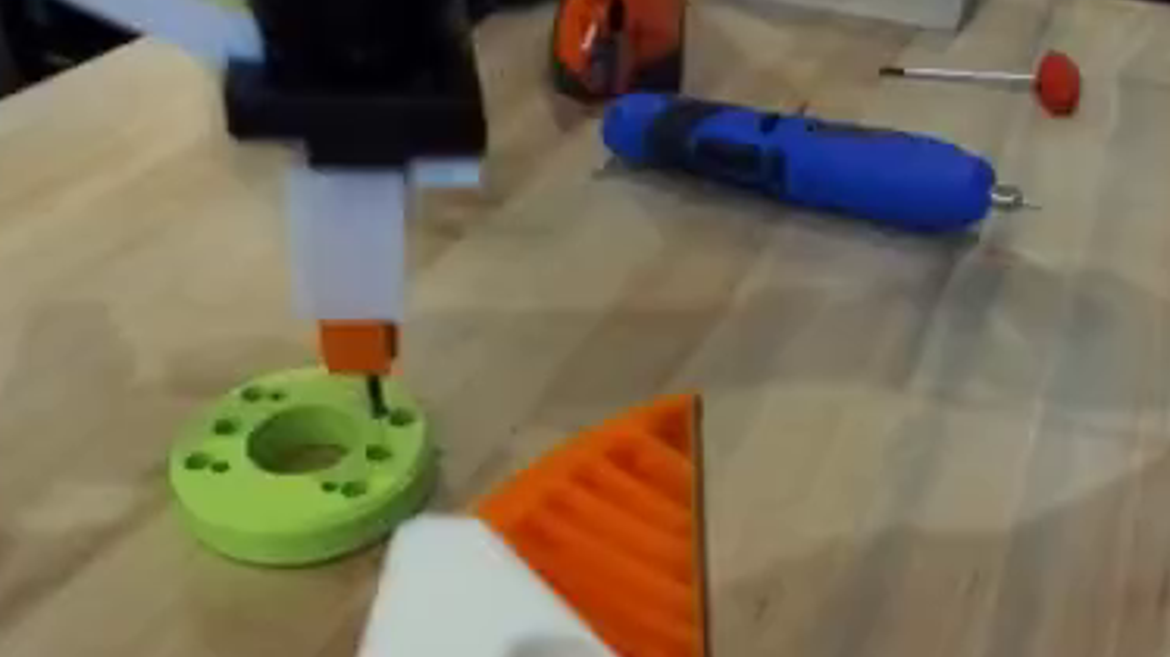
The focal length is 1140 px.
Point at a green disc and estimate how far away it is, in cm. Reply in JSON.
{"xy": [298, 473], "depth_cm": 41.5}
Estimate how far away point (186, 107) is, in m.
0.66
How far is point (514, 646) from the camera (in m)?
0.14
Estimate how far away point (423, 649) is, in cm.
13.5
